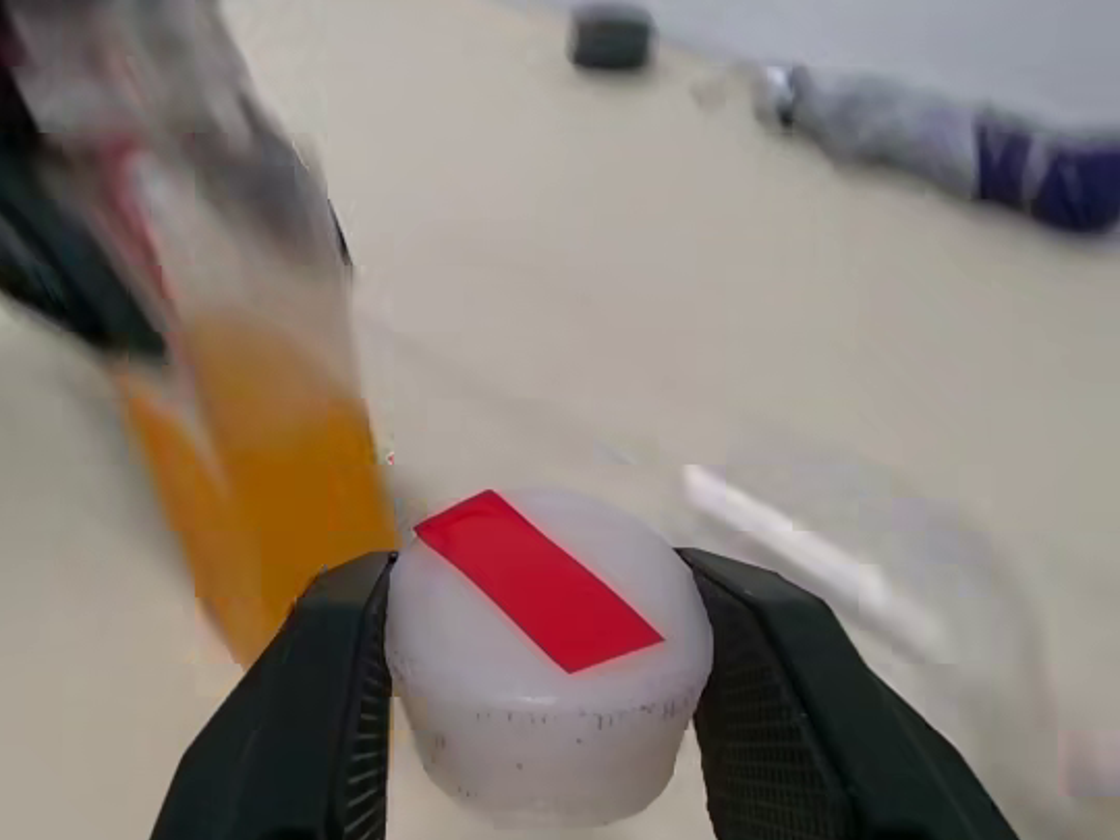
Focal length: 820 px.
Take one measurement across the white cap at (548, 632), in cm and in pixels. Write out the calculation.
Real size ≈ 3.8 cm
Opposite edges: (548, 490), (548, 824)
Apparent size = 824 - 490 = 334 px
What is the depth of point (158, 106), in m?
0.15
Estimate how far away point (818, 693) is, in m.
0.07
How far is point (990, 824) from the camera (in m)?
0.06
